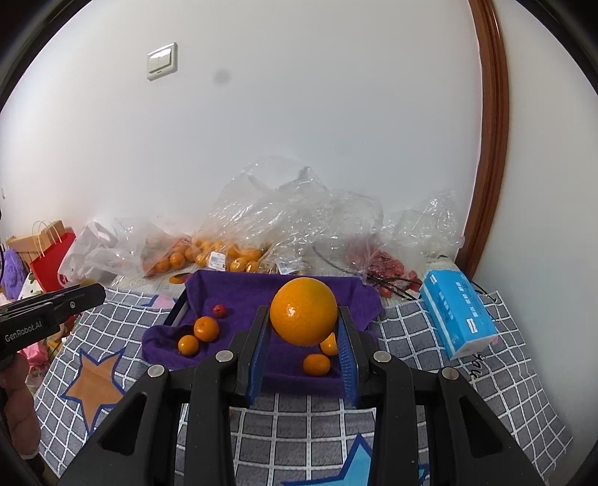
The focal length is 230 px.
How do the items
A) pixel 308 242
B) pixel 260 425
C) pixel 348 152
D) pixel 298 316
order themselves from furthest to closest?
pixel 348 152, pixel 308 242, pixel 260 425, pixel 298 316

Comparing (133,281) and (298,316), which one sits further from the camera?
(133,281)

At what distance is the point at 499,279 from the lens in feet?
1.363

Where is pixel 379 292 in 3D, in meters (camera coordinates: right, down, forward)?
(0.142, 0.070, 0.410)

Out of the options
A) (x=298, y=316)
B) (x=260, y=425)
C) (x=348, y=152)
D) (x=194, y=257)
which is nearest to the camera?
(x=298, y=316)

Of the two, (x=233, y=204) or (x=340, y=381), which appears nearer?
(x=340, y=381)

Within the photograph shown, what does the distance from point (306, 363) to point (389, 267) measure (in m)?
0.261

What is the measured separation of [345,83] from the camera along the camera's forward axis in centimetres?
37.1

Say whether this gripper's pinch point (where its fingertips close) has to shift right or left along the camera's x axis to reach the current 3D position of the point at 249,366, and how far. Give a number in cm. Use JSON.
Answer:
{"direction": "left", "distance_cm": 2.0}

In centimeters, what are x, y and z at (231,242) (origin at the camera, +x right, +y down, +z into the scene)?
(-15.5, -2.7, 48.6)

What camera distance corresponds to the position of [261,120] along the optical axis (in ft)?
1.376

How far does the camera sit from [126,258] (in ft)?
1.207

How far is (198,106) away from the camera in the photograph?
39.6 cm

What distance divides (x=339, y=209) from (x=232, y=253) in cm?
26.4

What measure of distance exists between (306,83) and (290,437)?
1.935 feet

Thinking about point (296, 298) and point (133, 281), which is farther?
point (133, 281)

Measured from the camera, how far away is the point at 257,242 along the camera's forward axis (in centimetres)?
48.9

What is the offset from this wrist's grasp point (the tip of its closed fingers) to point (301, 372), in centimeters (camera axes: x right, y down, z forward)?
(-0.3, 12.7, 15.9)

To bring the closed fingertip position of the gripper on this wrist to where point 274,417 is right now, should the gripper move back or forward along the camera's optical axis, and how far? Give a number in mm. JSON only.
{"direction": "forward", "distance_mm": 107}

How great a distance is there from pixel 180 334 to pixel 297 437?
0.785 feet

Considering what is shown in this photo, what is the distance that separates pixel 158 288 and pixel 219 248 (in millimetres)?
171

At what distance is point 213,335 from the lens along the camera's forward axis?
0.324 m

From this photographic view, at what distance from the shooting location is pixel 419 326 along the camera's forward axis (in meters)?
0.336

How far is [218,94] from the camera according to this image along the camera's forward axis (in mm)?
384

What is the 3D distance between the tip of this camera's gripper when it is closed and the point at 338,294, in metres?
0.285

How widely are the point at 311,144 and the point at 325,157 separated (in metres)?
0.041

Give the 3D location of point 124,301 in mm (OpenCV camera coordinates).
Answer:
(-394, 103, 388)
